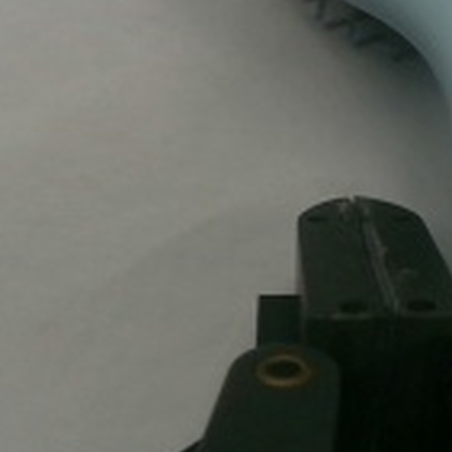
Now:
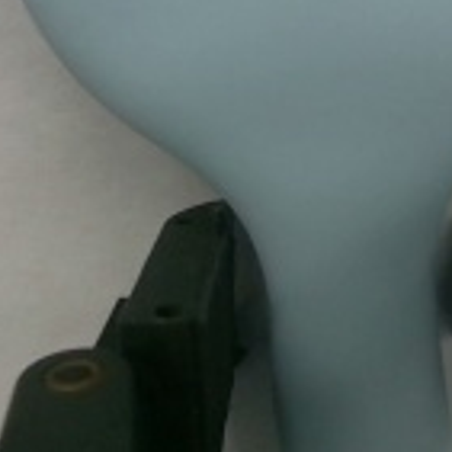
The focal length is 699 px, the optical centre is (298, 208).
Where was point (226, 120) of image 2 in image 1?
[403, 6]
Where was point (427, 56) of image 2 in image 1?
out of view
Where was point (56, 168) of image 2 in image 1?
[232, 119]
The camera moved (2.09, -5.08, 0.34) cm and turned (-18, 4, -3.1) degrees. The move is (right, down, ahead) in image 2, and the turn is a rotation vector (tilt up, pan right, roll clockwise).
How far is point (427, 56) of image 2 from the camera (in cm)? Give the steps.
In image 1: out of view, so can't triangulate
Depth ~ 7.5 cm
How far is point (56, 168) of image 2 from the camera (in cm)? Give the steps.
In image 1: (232, 119)
Lens distortion: small
Without the rotation = (232, 119) rotated by (18, -4, 3.1) degrees = (185, -129)
Shift in y = -129 - 168 = -297 px
Pixels from centre = -129 - 208 = -337 px
Depth = (focal length * move down - pixels from centre * move ahead) / shift = (699 * (-5.08) - (-337) * 0.34) / (-297) = (-3550.92 - (-114.58)) / (-297) = -3436.34 / (-297) = 11.6 cm
